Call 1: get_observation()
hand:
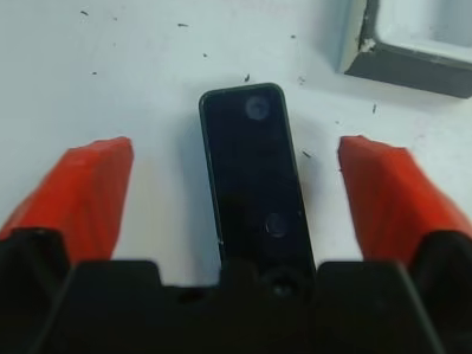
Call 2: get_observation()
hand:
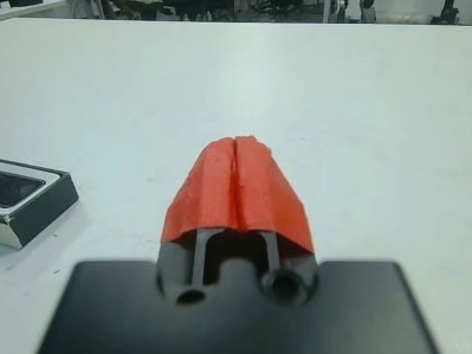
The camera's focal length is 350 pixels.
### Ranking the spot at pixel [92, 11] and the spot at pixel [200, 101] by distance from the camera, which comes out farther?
the spot at pixel [92, 11]

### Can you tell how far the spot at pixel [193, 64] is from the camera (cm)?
48 cm

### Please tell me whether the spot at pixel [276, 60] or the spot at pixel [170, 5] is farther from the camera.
the spot at pixel [170, 5]

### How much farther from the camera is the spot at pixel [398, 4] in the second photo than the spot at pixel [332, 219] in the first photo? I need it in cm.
252 cm

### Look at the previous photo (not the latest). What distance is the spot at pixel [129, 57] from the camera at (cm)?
13 cm

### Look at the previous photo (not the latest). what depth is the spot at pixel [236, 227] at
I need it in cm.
11 cm

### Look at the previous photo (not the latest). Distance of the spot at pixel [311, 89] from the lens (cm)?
13 cm

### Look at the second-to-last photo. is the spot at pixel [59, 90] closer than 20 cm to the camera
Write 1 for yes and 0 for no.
1

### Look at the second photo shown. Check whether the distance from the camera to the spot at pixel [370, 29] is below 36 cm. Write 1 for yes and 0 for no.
0

